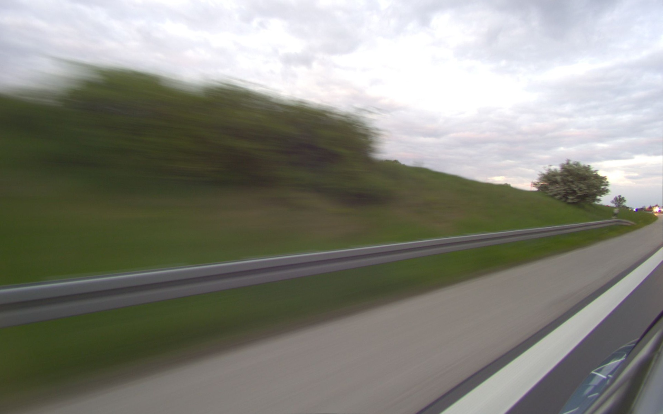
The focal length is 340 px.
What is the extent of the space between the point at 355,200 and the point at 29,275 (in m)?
9.72

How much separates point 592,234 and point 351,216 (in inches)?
466

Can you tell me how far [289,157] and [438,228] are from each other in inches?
228

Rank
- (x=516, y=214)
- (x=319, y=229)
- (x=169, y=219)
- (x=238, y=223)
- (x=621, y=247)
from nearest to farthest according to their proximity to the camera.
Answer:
(x=169, y=219) → (x=238, y=223) → (x=319, y=229) → (x=621, y=247) → (x=516, y=214)

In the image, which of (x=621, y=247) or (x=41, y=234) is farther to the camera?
(x=621, y=247)

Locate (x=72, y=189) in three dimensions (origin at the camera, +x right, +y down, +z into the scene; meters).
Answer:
(-5.64, -0.30, 7.60)

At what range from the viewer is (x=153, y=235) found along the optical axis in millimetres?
6837

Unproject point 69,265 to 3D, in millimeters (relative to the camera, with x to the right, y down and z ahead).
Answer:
(-3958, 924, 5260)

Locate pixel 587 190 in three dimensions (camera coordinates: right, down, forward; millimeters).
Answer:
(24483, -1175, 32234)

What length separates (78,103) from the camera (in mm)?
8434

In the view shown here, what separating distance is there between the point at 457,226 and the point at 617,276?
6.98 meters

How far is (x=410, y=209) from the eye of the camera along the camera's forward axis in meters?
14.5

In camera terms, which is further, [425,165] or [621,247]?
[425,165]

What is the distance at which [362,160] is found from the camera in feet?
53.8

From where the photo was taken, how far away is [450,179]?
2265cm

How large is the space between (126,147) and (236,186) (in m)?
3.00

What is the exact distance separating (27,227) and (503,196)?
2489cm

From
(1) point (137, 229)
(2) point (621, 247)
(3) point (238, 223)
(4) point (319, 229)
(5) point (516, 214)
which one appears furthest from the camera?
(5) point (516, 214)

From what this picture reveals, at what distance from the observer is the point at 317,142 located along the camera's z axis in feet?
42.8

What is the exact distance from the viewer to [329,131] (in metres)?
13.4

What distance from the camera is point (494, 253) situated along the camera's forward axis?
8599mm

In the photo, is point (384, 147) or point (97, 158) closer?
point (97, 158)

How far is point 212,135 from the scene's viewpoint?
10084 mm
